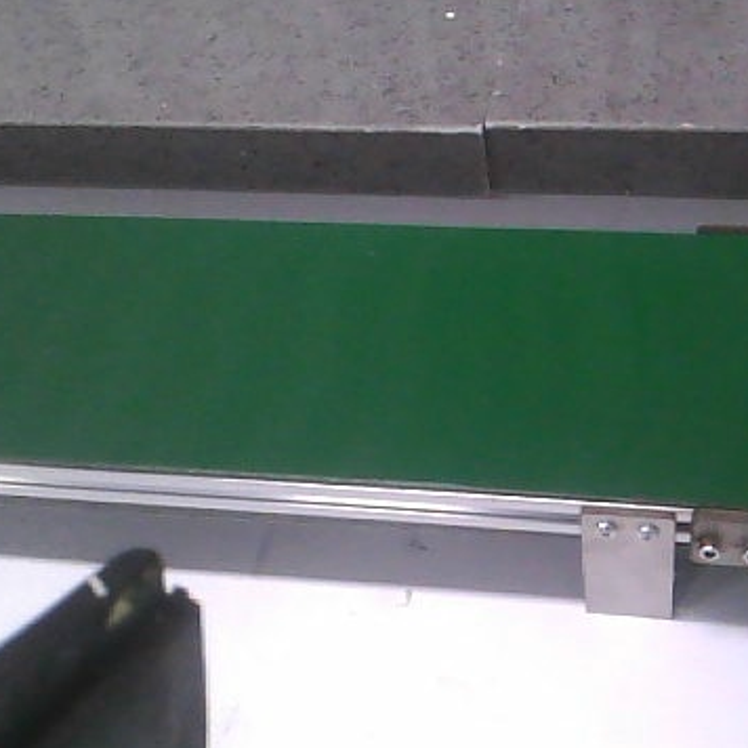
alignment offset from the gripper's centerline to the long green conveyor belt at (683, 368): 6.6 centimeters to the right / 8.4 centimeters down.
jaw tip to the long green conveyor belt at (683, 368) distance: 29.7 centimeters.
